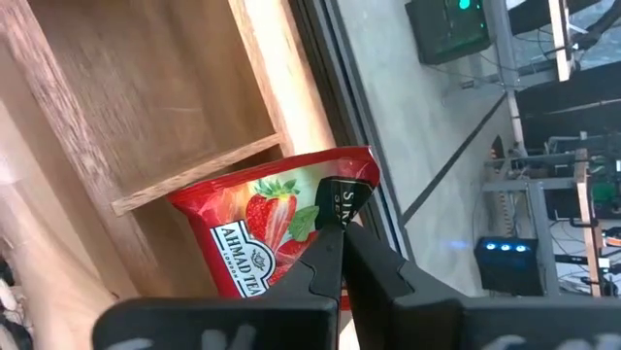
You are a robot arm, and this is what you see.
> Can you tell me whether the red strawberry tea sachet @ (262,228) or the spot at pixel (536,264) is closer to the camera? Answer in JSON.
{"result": "red strawberry tea sachet @ (262,228)"}
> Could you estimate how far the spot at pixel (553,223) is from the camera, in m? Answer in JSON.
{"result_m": 2.84}
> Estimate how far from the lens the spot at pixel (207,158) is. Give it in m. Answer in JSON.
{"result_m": 0.12}
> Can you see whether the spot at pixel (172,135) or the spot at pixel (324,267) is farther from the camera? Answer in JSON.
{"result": "spot at pixel (172,135)"}
